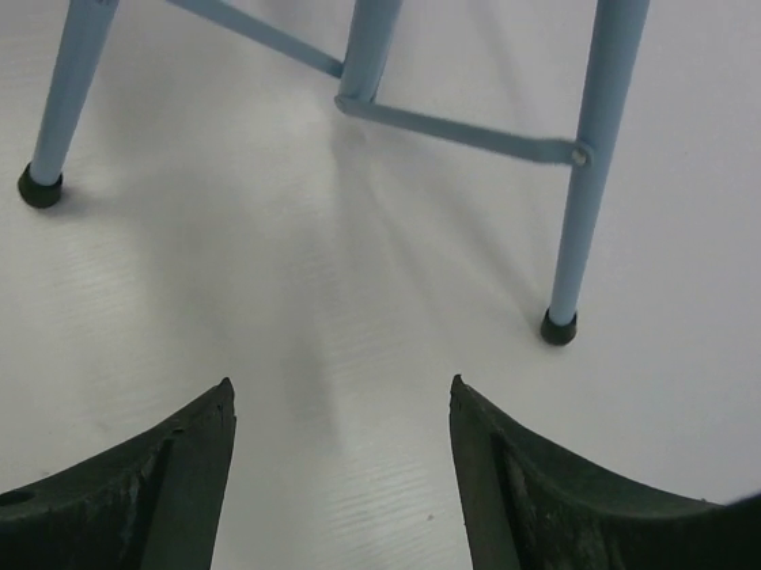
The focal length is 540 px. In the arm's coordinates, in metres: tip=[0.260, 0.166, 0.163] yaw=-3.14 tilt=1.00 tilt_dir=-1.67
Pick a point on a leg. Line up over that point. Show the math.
Leg: pixel (89, 21)
Where the gripper would land: (309, 397)
Gap right in the image ≈ -0.081 m
Gap up in the image ≈ 0.125 m
Image right, in the arm's axes = (cos(yaw), sin(yaw)) = (cos(-3.14), sin(-3.14)) = (-1.000, -0.002)
Image up, in the arm's axes = (-sin(yaw), cos(yaw)) = (0.002, -1.000)
Move = gap right × image right + gap up × image up = -0.081 × (-1.000, -0.002) + 0.125 × (0.002, -1.000) = (0.081, -0.125) m
Target = tip + move = (0.260, 0.166) + (0.081, -0.125) = (0.341, 0.041) m
Length of the move = √(0.081² + (-0.125)²) = 0.149 m
Lined up before the move (within 0.02 m)? 0.149 ≥ 0.02, so no
